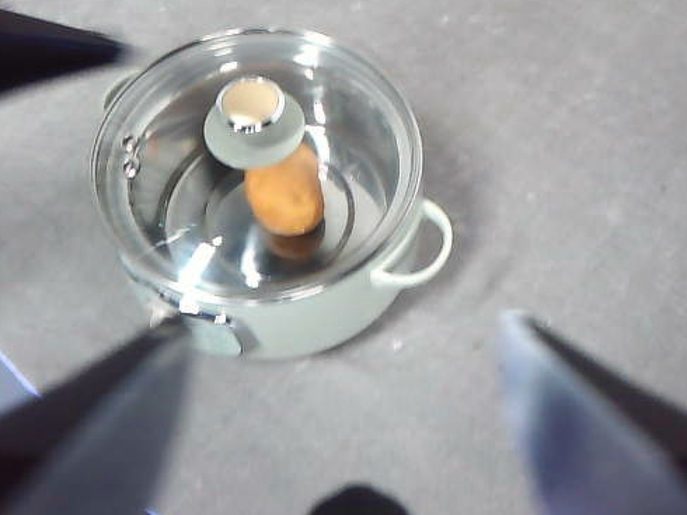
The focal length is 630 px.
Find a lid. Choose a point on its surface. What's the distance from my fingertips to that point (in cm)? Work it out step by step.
Where the fingertips would meet: at (348, 323), depth ≈ 13.4 cm
Lid: at (189, 237), depth ≈ 54.6 cm
Forward = object depth − fingertip depth = 54.6 − 13.4 = 41.2 cm
Right of the fingertips ≈ -13.7 cm
Down from the fingertips ≈ 0.6 cm
Distance = √(forward² + right² + down²) = √(41.2² + (-13.7)² + 0.6²) = 43.4 cm
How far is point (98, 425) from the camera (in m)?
0.09
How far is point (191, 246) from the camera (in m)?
0.54
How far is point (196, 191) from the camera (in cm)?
55.8
